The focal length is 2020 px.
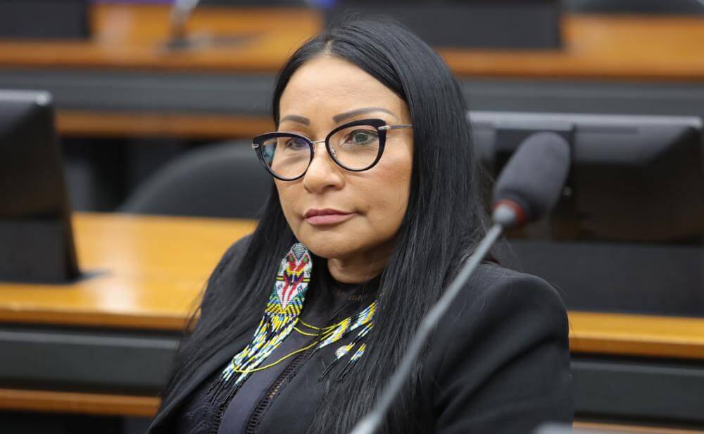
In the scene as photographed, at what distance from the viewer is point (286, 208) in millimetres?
2613

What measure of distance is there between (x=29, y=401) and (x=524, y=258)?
3.08 feet

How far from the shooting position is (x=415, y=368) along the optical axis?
7.57ft

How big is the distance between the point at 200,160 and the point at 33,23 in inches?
130

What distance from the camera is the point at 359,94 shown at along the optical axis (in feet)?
8.09

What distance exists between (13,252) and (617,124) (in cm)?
133

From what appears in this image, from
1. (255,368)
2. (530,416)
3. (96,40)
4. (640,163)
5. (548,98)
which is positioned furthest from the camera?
(96,40)

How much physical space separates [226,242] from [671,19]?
471 cm

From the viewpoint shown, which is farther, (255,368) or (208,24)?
(208,24)

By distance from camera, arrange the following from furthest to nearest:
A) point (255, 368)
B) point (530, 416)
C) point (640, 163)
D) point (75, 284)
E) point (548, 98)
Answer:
point (548, 98) → point (75, 284) → point (640, 163) → point (255, 368) → point (530, 416)

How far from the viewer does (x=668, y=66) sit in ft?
21.7

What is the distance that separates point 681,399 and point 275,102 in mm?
821

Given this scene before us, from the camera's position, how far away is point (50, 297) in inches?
150

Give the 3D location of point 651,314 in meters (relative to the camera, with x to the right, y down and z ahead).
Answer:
(0.51, 0.17, 3.43)

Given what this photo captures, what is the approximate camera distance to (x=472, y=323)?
2.29 meters

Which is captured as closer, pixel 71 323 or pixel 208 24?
pixel 71 323

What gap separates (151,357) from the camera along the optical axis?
356cm

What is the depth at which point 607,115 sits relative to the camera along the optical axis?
11.2 feet

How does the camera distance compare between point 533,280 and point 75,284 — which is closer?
point 533,280

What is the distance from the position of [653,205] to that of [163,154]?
4.89 metres

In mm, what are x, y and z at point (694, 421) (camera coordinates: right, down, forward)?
(522, 312, 3078)

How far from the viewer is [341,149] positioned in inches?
97.4

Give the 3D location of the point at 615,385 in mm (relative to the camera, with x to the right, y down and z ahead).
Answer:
(411, 261, 3146)
